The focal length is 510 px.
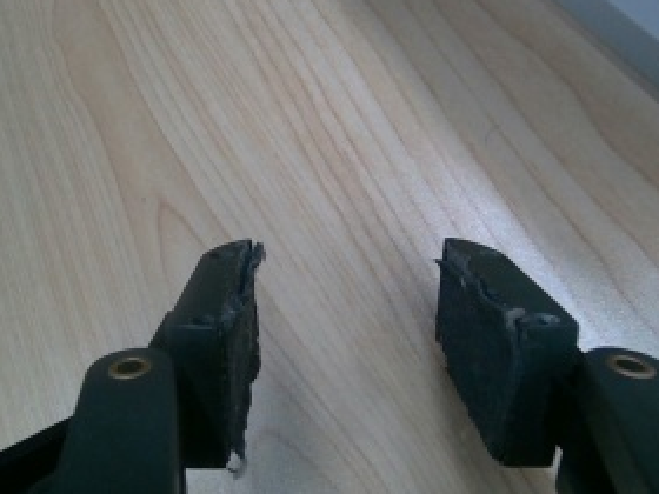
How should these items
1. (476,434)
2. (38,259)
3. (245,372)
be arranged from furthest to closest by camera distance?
(38,259) → (476,434) → (245,372)

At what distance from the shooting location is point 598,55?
0.134 m

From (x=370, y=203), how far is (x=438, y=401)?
0.174 feet

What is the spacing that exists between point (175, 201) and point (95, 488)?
11.6 cm

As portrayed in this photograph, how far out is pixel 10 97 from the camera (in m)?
0.194

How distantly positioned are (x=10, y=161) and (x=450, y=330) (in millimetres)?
172

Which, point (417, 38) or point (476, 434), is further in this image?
point (417, 38)

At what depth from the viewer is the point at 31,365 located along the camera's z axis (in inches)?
5.99

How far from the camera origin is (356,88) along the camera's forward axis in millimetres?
151

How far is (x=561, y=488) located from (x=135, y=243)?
5.09 inches

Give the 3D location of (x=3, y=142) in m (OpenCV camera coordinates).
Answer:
(-0.123, -0.040, 0.188)

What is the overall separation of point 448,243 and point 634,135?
2.49 inches

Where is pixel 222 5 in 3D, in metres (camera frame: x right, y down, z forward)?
(-0.037, -0.084, 0.177)

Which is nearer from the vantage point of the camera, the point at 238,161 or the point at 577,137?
the point at 577,137

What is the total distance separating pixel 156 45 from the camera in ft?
0.591

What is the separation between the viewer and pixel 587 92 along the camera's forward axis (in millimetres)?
132

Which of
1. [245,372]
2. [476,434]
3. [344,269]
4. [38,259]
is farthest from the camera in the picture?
[38,259]

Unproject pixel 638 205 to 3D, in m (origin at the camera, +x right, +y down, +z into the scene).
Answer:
(0.071, -0.009, 0.120)

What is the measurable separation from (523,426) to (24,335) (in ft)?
0.489

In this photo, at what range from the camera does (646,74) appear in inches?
5.05

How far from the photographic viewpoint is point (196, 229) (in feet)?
0.495

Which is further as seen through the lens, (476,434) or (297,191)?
(297,191)

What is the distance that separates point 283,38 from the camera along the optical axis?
165mm
